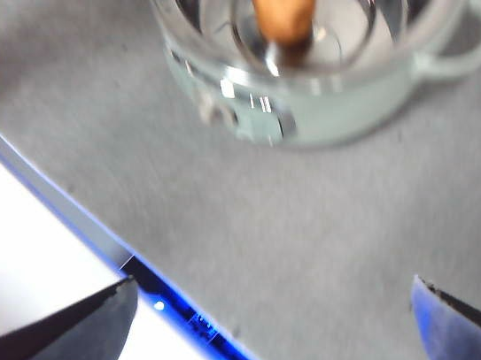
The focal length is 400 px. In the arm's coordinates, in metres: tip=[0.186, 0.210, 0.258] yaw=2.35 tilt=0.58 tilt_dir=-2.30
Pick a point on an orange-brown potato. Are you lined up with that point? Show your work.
Orange-brown potato: at (285, 19)
Where the gripper would land: (290, 292)
Error right in the image: about -0.005 m
Error up in the image: about 0.218 m
Image right, in the arm's axes = (cos(yaw), sin(yaw)) = (cos(2.35), sin(2.35)) = (-0.703, 0.711)
Image up, in the arm's axes = (-sin(yaw), cos(yaw)) = (-0.711, -0.703)
Move = error right * image right + error up * image up = -0.005 * (-0.703, 0.711) + 0.218 * (-0.711, -0.703) = (-0.151, -0.157) m
Goal = tip + move = (0.186, 0.210) + (-0.151, -0.157) = (0.035, 0.053) m
Length of the move = sqrt((-0.151)^2 + (-0.157)^2) = 0.218 m
Lined up (within 0.02 m)? 0.218 >= 0.02, so no
